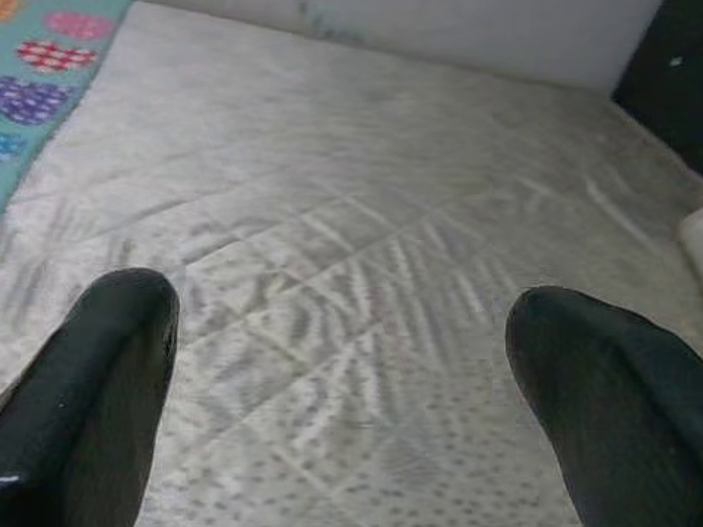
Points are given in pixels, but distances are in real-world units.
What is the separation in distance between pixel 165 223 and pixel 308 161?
284mm

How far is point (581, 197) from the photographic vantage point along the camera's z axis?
1.081m

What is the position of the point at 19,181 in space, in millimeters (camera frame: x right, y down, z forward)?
(-393, -97, 684)

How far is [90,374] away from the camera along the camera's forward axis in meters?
0.067

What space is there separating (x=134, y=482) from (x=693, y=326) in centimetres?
91.9

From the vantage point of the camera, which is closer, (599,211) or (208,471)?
(208,471)

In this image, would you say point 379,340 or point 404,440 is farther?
point 379,340

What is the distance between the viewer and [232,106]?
0.991m

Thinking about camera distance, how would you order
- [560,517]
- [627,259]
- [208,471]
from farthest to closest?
[627,259]
[560,517]
[208,471]

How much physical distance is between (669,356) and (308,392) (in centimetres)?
50.6

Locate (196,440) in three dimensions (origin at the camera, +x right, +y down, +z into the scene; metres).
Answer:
(-0.129, 0.147, 0.490)

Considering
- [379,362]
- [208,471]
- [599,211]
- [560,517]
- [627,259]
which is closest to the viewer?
[208,471]

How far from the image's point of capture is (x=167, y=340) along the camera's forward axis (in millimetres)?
96

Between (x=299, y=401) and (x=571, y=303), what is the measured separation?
0.478 metres

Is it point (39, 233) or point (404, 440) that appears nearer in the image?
point (404, 440)

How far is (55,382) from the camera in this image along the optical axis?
0.065 m

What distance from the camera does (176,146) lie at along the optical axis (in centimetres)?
84.1

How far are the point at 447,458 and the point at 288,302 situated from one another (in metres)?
0.230

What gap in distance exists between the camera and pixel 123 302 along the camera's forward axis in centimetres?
8.5

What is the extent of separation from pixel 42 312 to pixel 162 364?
525 millimetres

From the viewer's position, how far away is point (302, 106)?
106.6 cm

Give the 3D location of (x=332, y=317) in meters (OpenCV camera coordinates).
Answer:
(-0.022, 0.058, 0.654)

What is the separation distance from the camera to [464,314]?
0.721 metres
